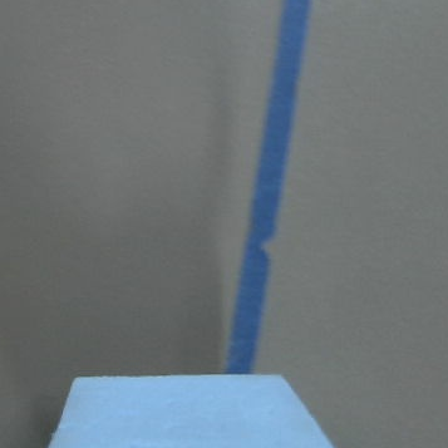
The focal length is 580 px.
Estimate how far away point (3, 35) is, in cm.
19.8
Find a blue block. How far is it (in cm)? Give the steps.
Pixel: (188, 436)
Endpoints: (54, 436), (324, 436)
Span in pixels = 324 - 54 = 270 px
Physical span ≈ 5.7 cm
Depth = focal length · physical span / span in pixels = 580 · 5.7 / 270 = 12.2 cm
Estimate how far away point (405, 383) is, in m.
0.21
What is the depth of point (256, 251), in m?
0.20
